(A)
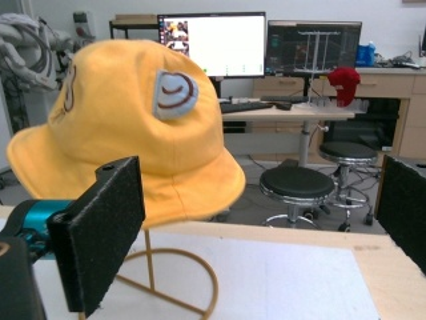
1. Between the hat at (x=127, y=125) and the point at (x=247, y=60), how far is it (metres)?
1.620
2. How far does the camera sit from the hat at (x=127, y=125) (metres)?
0.207
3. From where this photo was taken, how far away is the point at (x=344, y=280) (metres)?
0.363
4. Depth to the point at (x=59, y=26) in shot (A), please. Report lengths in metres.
3.220
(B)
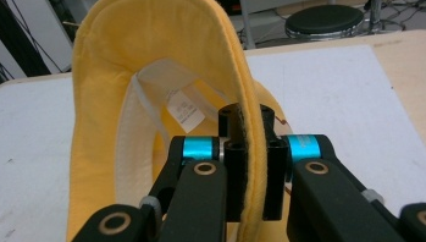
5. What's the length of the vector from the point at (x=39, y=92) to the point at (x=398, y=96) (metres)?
0.629
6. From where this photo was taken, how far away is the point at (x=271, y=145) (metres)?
0.088
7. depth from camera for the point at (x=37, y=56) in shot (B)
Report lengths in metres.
1.372
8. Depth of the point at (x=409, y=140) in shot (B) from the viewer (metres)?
0.244
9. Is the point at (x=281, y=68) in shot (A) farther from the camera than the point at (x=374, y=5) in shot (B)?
Yes
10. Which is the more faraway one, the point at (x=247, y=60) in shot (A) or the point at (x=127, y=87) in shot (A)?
point at (x=247, y=60) in shot (A)
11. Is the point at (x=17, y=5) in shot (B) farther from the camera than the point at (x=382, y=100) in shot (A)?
No
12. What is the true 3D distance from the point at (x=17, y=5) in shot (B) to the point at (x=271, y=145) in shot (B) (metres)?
2.590
